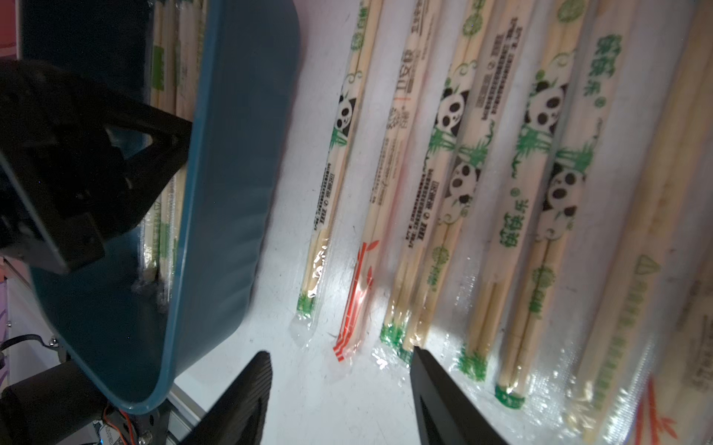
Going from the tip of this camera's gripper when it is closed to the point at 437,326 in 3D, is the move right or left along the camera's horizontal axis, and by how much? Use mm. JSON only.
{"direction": "right", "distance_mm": 45}

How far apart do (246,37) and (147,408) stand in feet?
0.58

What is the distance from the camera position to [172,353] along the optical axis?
11.8 cm

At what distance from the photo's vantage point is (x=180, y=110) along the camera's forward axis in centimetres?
17.8

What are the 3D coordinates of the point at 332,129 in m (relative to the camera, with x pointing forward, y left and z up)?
(0.140, 0.008, 0.048)

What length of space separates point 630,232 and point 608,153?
0.093 feet

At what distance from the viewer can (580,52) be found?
0.307 feet

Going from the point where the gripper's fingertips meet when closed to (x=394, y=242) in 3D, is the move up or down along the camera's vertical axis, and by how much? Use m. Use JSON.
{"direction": "up", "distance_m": 0.041}

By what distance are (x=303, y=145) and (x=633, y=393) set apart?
7.01 inches

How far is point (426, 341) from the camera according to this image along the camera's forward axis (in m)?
0.13

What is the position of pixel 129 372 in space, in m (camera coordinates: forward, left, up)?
(0.150, 0.131, -0.085)

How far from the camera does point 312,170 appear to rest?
14.7 centimetres

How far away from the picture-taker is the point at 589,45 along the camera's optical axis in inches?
3.63

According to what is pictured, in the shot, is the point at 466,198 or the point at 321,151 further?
the point at 321,151

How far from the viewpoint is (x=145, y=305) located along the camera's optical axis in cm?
20.3

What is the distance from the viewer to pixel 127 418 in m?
0.24

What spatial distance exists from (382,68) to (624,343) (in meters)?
0.15

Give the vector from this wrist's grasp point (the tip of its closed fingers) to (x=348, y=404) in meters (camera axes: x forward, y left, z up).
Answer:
(0.058, 0.000, -0.053)

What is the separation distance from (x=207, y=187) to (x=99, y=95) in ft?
0.23

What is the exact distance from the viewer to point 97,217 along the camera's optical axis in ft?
0.39

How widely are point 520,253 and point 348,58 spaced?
12.1 centimetres

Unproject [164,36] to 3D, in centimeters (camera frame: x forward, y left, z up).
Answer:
(18.0, 13.1, 12.4)

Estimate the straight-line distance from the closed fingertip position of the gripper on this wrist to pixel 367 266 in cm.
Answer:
4.9

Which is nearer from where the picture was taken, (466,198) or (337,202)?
(466,198)

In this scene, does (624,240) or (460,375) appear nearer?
(624,240)
